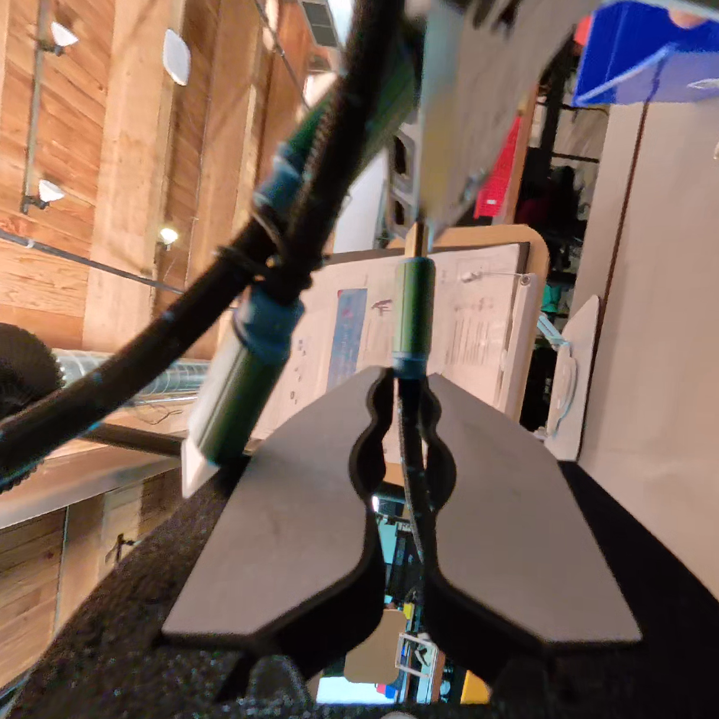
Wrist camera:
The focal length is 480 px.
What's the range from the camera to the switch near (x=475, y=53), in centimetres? 8.8 centimetres
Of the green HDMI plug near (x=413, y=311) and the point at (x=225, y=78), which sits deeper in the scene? the point at (x=225, y=78)
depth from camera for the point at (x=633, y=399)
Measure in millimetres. 417 millimetres
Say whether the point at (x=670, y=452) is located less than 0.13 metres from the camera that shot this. no
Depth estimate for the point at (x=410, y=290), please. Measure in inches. 5.1 inches
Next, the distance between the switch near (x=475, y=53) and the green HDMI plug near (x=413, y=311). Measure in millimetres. 58 millimetres
